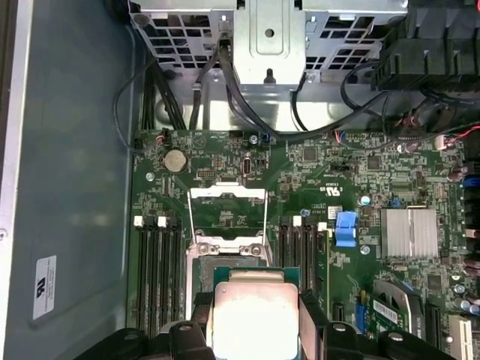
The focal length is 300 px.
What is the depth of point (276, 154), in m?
0.273
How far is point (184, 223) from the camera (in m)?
0.268
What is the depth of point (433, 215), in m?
0.257
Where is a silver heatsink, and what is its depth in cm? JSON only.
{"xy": [409, 229], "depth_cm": 25.4}
